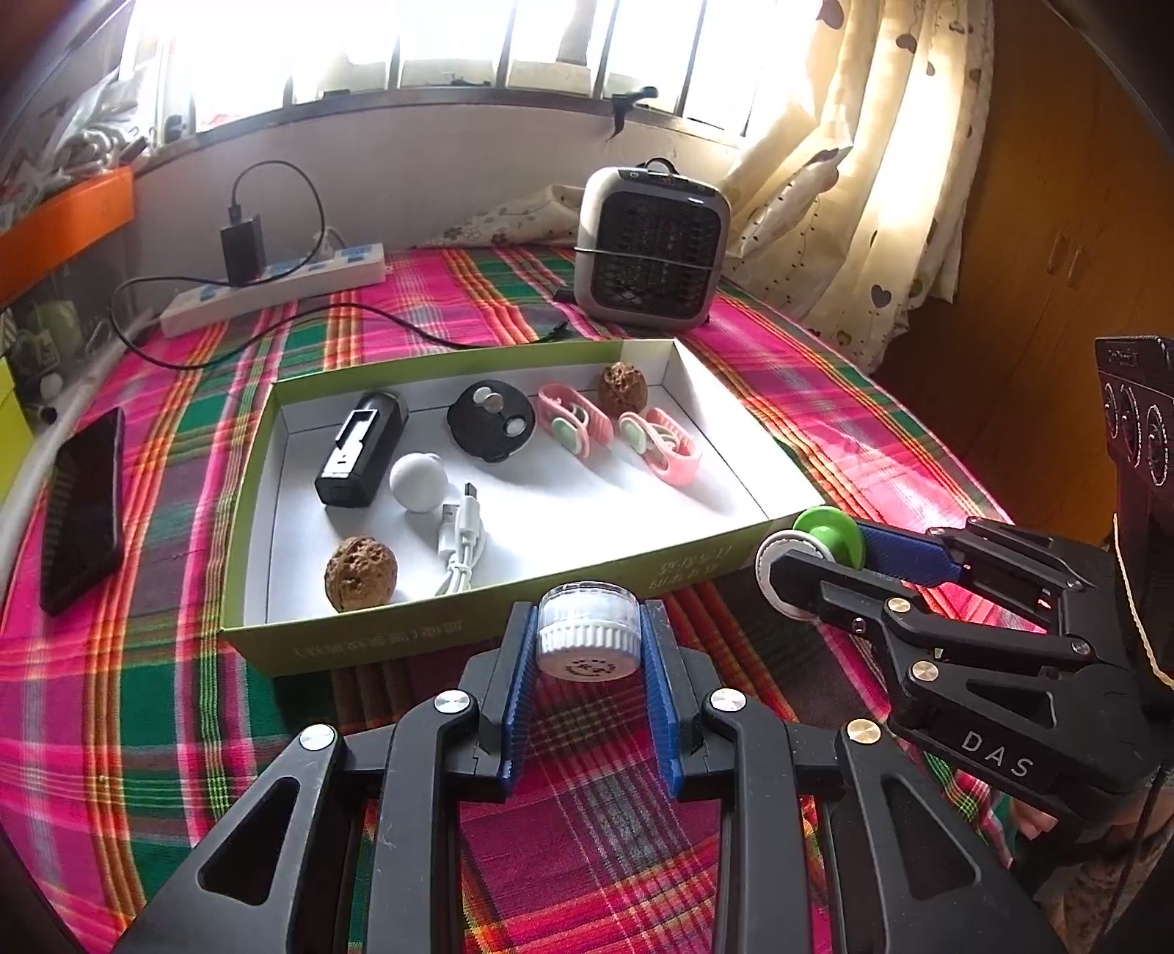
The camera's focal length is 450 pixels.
If a photographer sorted just the small white ribbed cap located at (588, 624) and the white ball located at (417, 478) into near and far layers, would the white ball go in the background or the foreground?
A: the background
B: the foreground
A
With fake shallow focus locked on the nearest part of the scene, which of the white ball or the small white ribbed cap located at (588, 624) would look softer?
A: the small white ribbed cap
B: the white ball
B
